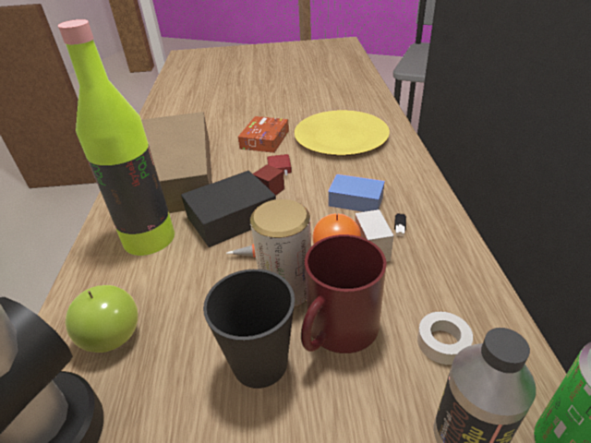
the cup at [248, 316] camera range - 0.463 metres
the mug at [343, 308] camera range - 0.422 metres
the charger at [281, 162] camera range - 0.760 metres
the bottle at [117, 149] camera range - 0.508 metres
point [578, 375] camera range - 0.316 metres
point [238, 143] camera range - 0.829 metres
